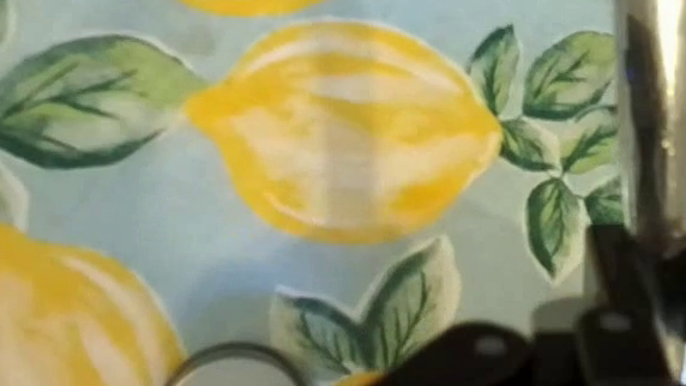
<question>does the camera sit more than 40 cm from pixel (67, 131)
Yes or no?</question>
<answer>no</answer>
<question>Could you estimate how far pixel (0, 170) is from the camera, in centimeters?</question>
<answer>~26.5 cm</answer>
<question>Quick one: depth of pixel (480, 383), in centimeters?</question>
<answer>~11.0 cm</answer>
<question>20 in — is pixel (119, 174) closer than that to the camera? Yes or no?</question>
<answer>yes</answer>
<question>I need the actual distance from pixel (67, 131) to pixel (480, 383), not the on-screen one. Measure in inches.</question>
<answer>~7.3 in</answer>
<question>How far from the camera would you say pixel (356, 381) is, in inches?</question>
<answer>~11.2 in</answer>
